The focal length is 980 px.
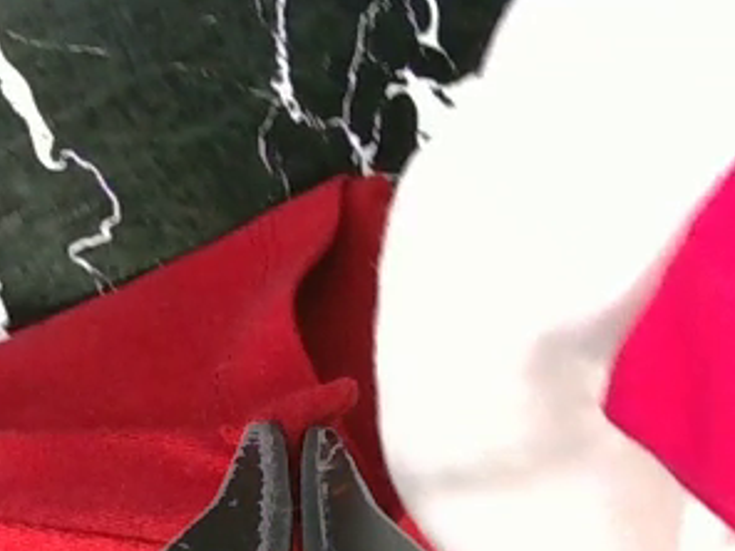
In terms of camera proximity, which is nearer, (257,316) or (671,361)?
(671,361)

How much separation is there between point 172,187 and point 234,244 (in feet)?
0.068

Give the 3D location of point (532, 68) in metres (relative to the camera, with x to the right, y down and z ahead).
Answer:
(0.020, -0.026, 0.124)

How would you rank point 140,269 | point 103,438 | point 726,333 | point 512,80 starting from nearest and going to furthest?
point 726,333, point 512,80, point 103,438, point 140,269

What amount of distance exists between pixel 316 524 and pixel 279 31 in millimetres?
138

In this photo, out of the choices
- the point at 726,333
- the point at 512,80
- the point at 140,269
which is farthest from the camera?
the point at 140,269

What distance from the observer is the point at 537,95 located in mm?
123

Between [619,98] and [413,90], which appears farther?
[413,90]

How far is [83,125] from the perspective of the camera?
221 millimetres

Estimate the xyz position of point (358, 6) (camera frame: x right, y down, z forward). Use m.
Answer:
(-0.002, -0.058, 0.212)

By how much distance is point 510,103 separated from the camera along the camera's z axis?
12.7 centimetres

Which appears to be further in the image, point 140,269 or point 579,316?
point 140,269

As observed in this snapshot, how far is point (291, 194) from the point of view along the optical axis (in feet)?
0.725

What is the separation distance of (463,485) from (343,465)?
0.017 meters

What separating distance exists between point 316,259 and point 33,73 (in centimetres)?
7.9

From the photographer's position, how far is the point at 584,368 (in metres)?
0.119

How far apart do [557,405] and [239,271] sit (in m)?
0.106

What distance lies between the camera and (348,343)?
0.205m

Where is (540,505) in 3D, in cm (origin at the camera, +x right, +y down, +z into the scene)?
(2.2, 2.9, 12.3)

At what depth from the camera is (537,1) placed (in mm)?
123

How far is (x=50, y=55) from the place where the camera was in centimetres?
21.9

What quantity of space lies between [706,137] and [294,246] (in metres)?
0.114

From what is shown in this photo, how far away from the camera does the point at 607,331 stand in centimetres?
11.7
